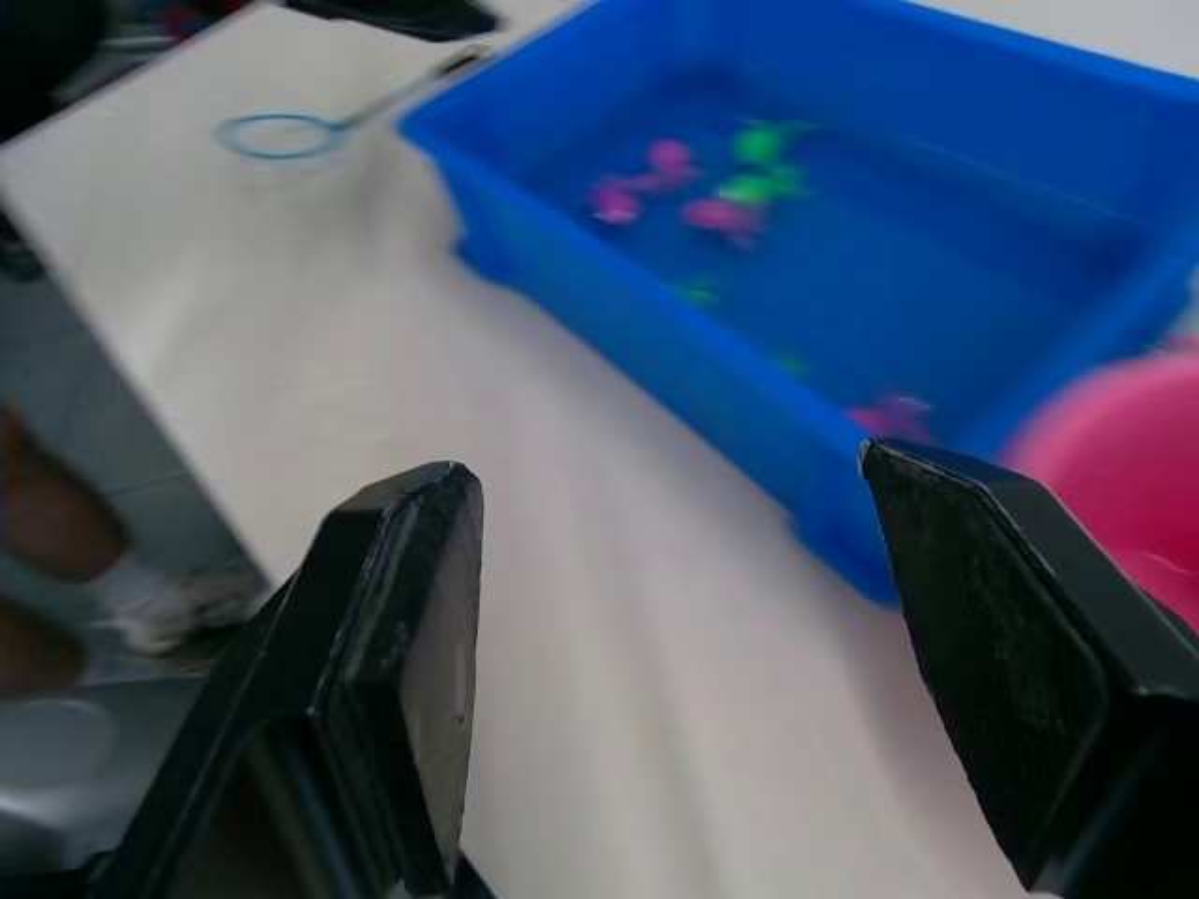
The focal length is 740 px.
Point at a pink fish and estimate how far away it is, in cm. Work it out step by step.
Pixel: (714, 214)
Edges: (684, 210), (759, 229)
Apparent span = sqrt((759 - 684)**2 + (229 - 210)**2) = 77 px
Physical span ~ 3.8 cm
Distance = focal length * physical span / apparent span = 740 * 3.8 / 77 = 36.5 cm
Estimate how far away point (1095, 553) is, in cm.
6.4
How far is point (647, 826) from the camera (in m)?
0.227
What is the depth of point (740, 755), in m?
0.234
